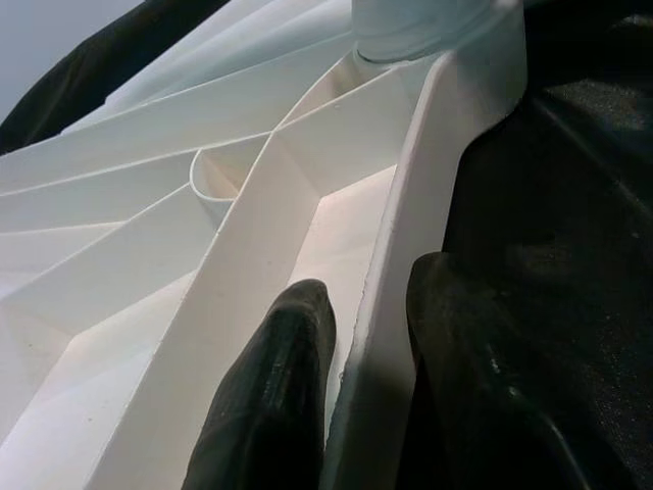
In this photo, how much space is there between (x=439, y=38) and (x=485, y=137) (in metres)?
0.040

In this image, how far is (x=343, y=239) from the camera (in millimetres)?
156

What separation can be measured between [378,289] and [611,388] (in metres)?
0.052

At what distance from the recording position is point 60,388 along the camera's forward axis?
0.189m

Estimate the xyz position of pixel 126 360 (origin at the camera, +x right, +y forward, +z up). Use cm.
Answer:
(-8.8, 17.7, -5.0)

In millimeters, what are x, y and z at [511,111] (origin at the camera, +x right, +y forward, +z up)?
(70, 159, 52)

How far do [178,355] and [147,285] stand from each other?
0.306 ft

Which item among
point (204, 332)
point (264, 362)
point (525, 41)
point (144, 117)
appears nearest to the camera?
point (264, 362)

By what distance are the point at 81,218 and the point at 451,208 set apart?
212mm

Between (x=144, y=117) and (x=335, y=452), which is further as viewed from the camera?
(x=144, y=117)

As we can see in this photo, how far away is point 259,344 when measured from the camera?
0.237 feet

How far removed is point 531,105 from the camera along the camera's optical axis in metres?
0.149

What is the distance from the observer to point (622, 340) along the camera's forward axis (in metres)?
0.089

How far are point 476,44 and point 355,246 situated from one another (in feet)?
0.263

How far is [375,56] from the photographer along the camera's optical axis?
15.6 cm

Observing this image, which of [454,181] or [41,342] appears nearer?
[454,181]

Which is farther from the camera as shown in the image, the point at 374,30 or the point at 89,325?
the point at 89,325

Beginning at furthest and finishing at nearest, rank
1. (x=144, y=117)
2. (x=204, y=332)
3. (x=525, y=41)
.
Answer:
1. (x=144, y=117)
2. (x=525, y=41)
3. (x=204, y=332)

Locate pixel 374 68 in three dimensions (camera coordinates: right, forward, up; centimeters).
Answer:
(1.7, 16.1, 6.9)

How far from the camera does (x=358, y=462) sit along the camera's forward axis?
74 millimetres

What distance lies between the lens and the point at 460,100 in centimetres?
14.4

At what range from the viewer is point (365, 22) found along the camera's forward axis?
14.8 cm

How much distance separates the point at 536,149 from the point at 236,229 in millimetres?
105
